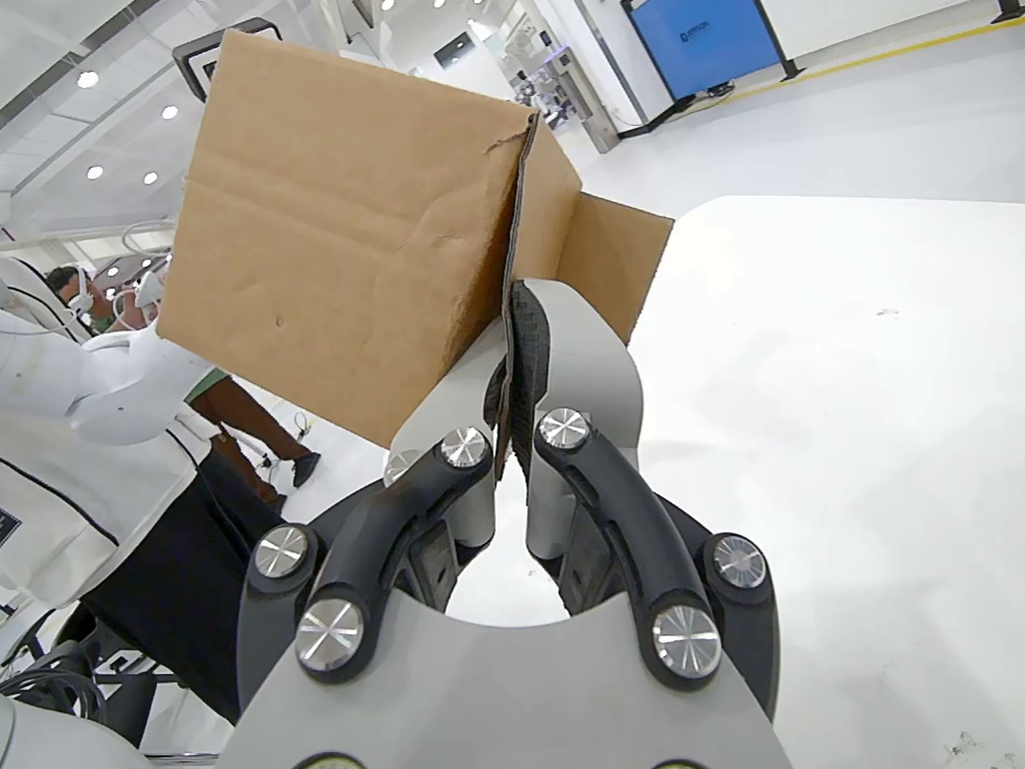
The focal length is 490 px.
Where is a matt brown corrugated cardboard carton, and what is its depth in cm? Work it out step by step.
Position in the image: (339, 236)
Opposite edges: (365, 437), (458, 90)
Size in the image = √((458 − 365)² + (437 − 90)²) = 359 px
Physical size ≈ 8.5 cm
Depth = focal length × physical size ÷ size in the image = 490 × 8.5 ÷ 359 = 11.6 cm
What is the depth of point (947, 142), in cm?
159.2
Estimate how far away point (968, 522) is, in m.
0.203
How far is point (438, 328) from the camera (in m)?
0.111
